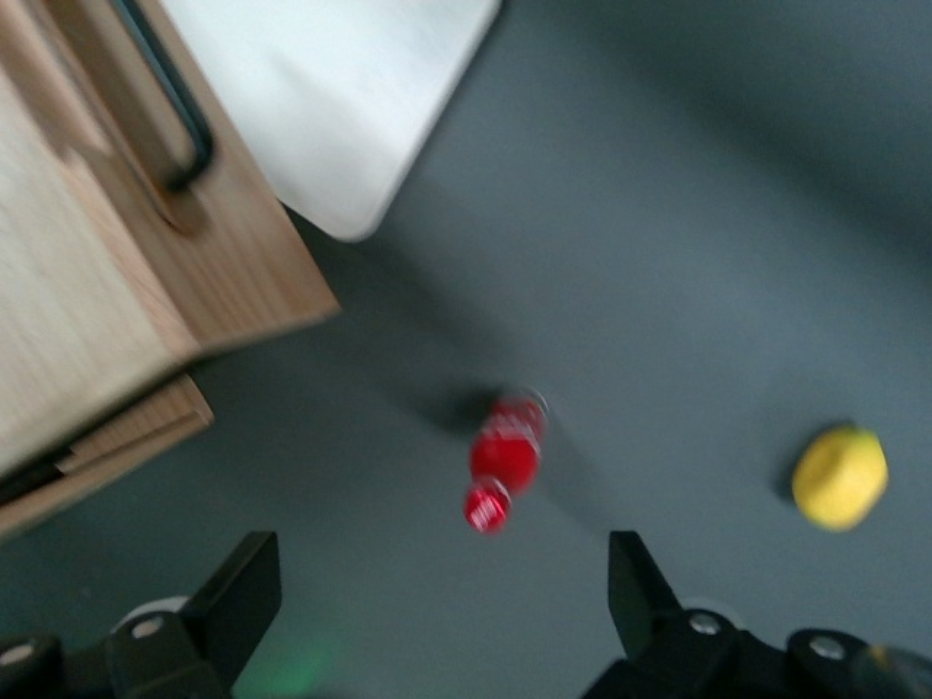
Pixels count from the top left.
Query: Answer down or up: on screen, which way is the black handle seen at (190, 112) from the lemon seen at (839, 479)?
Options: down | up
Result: up
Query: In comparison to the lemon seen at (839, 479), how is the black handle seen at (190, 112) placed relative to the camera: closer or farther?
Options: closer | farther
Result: closer
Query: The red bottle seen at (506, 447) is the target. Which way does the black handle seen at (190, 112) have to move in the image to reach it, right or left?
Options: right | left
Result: right
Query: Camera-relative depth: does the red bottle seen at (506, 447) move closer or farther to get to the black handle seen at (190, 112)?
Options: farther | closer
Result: closer
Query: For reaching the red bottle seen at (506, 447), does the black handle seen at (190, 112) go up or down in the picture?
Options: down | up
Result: down
